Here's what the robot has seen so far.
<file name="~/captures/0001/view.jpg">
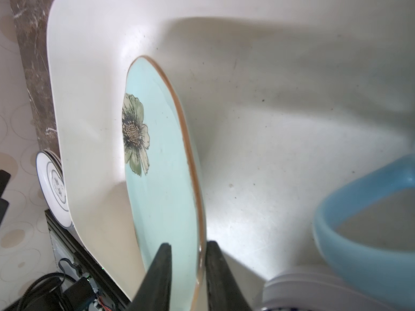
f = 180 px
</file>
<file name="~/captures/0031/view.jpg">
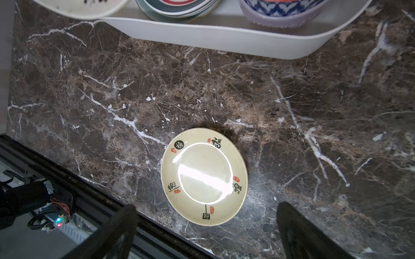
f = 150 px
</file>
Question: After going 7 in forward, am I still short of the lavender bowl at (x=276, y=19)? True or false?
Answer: false

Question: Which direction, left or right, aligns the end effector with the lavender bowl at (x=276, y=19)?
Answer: Pretty sure it's right.

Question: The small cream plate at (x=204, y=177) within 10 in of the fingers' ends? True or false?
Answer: true

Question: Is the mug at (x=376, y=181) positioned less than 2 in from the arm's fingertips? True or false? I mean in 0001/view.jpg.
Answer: false

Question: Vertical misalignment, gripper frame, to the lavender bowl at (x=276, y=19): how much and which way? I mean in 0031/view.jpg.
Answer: Roughly 4.5 in up.

